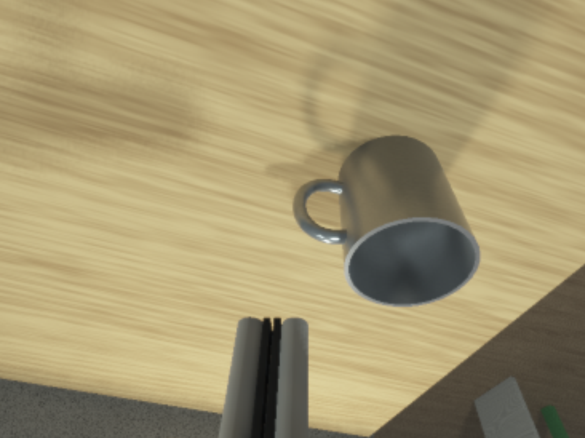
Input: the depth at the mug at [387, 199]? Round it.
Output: 22 cm
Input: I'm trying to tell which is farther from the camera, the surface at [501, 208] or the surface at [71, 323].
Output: the surface at [71, 323]
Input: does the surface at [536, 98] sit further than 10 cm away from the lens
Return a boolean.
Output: true
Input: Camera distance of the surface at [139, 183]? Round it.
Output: 32 cm
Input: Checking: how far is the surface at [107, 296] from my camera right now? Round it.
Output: 43 cm
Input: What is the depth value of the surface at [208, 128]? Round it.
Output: 28 cm
